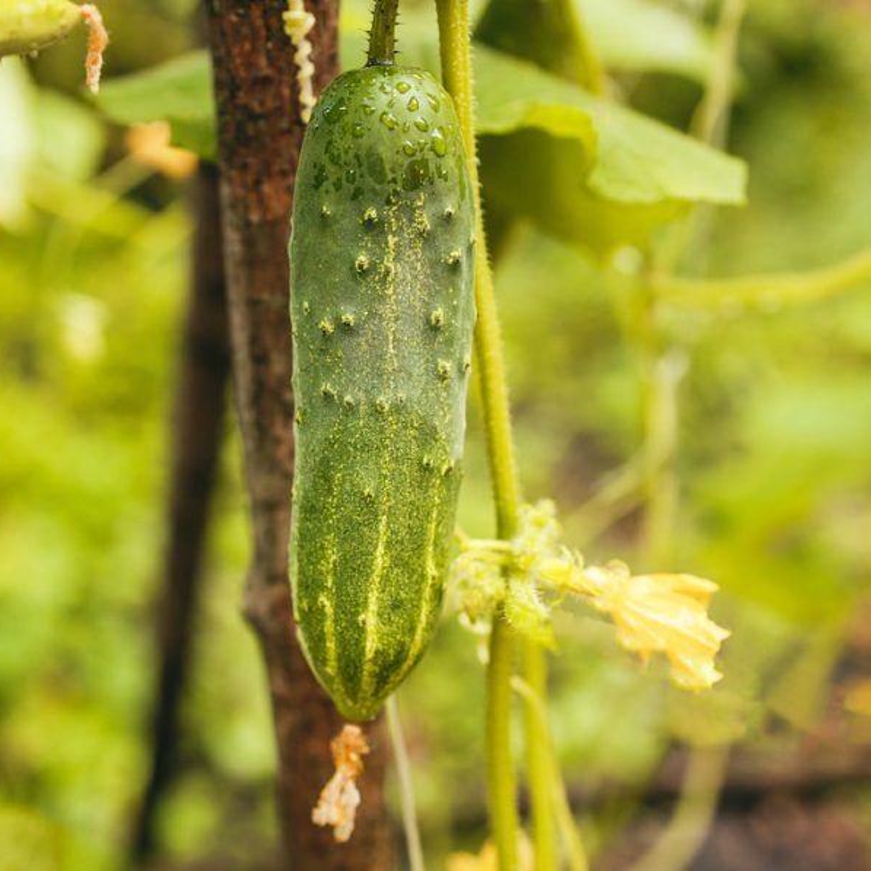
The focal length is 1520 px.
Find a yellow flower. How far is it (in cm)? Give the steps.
Position in the image: (661, 619)
Edges: (590, 568), (722, 674)
Span in the image = sqrt((722 - 590)^2 + (674 - 568)^2) = 169 px
True span ≈ 3.1 cm
Distance from the camera = focal length * true span / span in the image = 1520 * 3.1 / 169 = 27.9 cm
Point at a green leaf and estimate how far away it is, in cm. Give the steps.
Position in the image: (517, 143)
Edges: (110, 80), (741, 184)
Span in the image = sqrt((741 - 110)^2 + (184 - 80)^2) = 640 px
True span ≈ 14.5 cm
Distance from the camera = focal length * true span / span in the image = 1520 * 14.5 / 640 = 34.4 cm
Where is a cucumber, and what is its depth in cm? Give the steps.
Position in the image: (378, 375)
Edges: (361, 721), (391, 66)
Span in the image = sqrt((391 - 361)^2 + (721 - 66)^2) = 656 px
True span ≈ 11.1 cm
Distance from the camera = focal length * true span / span in the image = 1520 * 11.1 / 656 = 25.7 cm
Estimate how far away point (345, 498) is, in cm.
25.8
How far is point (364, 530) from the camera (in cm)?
25.8
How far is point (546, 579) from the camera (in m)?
0.274
